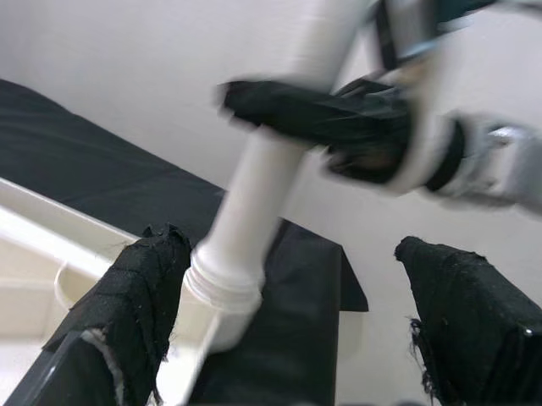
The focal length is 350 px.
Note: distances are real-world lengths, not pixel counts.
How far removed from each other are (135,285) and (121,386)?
0.019m

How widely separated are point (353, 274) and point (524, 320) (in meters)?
0.497

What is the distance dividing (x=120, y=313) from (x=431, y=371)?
70 millimetres

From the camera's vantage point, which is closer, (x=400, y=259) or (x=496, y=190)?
(x=400, y=259)

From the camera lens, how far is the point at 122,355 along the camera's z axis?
64mm

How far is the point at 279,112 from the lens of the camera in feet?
0.524

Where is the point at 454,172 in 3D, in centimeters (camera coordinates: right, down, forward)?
(10.5, -1.9, 20.2)

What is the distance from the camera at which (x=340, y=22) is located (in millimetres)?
187

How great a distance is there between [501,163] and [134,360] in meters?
0.219

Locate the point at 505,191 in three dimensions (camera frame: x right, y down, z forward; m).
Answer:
(0.140, -0.008, 0.209)

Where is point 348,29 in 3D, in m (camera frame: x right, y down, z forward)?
(0.041, -0.097, 0.189)

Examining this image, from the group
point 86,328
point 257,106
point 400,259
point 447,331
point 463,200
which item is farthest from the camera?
point 463,200

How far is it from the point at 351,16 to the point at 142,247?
0.560 ft

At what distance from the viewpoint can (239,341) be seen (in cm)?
27.6

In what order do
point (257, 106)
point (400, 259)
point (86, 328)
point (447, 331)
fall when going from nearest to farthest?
point (86, 328)
point (447, 331)
point (400, 259)
point (257, 106)

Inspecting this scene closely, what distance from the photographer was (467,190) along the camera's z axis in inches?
8.41

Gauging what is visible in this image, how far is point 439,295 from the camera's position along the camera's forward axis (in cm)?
8.4

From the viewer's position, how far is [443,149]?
19.3 cm

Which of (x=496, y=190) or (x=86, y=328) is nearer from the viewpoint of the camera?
(x=86, y=328)

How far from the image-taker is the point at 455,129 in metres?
0.194

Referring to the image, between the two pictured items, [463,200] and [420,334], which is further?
[463,200]

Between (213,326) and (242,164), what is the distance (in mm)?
115

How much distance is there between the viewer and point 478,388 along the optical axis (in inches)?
2.68
